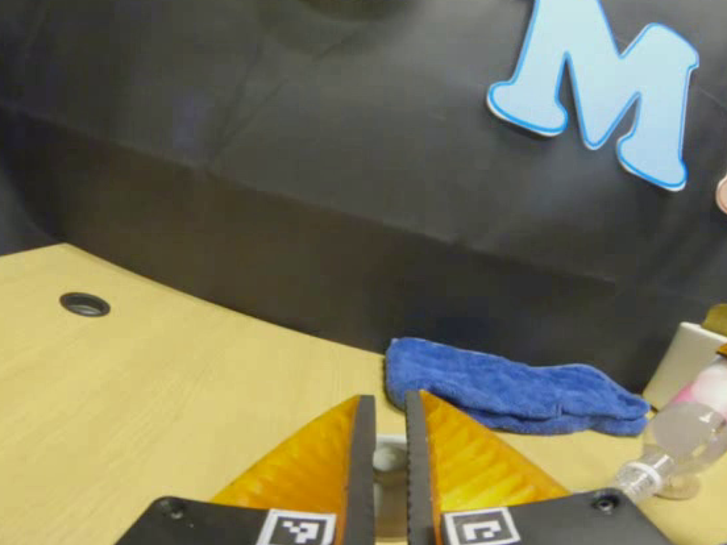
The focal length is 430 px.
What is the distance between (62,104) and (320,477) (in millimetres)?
616

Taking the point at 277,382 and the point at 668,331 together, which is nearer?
the point at 277,382

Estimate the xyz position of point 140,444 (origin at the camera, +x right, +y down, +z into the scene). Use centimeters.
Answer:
(-14.6, 13.4, 22.9)

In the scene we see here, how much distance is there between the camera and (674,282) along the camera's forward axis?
22.08 inches

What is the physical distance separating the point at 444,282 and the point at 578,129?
12.12 inches

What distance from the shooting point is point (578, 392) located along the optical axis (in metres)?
0.483

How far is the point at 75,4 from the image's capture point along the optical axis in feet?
1.285

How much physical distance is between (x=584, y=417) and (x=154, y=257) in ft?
1.937

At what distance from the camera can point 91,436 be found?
212 mm

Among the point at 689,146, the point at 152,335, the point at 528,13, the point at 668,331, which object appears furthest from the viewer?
the point at 668,331

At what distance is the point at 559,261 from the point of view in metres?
0.538

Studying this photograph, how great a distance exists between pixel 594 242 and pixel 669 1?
21.79 inches

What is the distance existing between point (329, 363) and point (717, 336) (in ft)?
1.813

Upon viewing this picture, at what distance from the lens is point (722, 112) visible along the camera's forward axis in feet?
1.640

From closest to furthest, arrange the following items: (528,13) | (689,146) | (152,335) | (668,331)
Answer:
(152,335)
(528,13)
(689,146)
(668,331)

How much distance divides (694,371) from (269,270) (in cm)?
63.6

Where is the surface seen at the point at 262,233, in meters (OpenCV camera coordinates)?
(-0.125, -0.052, 0.508)

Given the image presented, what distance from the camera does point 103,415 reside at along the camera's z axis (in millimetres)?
239

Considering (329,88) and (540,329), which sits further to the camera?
(540,329)

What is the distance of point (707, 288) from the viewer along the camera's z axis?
1.873 feet

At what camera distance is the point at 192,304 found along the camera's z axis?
1.669 ft

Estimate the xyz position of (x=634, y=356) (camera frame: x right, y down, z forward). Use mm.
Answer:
(444, 177, 588)
